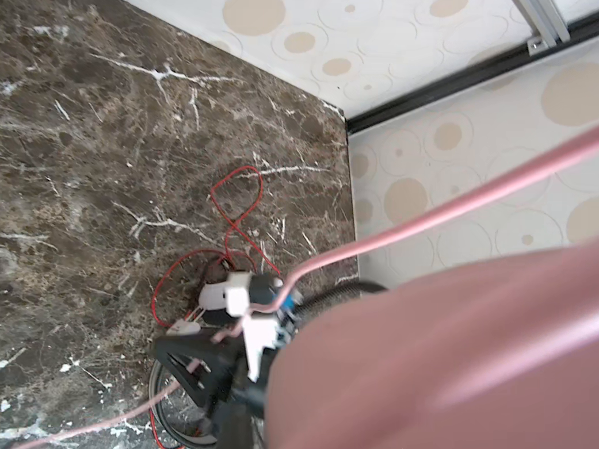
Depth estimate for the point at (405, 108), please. The camera is 91.3 centimetres from the point at (405, 108).
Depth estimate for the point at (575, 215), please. The camera is 70.7 centimetres from the point at (575, 215).
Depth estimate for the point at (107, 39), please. The camera is 51.9 centimetres from the point at (107, 39).
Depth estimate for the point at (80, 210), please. The camera is 46.3 centimetres from the point at (80, 210).
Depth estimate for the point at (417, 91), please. The camera is 89.1 centimetres from the point at (417, 91).
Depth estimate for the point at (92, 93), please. The camera is 49.4 centimetres from the point at (92, 93).
